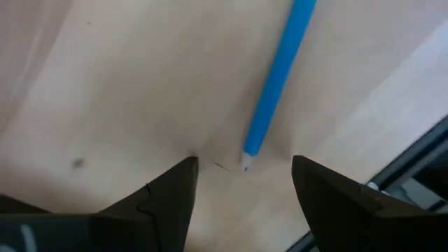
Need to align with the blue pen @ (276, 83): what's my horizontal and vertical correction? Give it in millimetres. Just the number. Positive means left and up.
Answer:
(-13, 39)
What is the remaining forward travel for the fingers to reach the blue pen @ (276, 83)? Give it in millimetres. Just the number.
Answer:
8
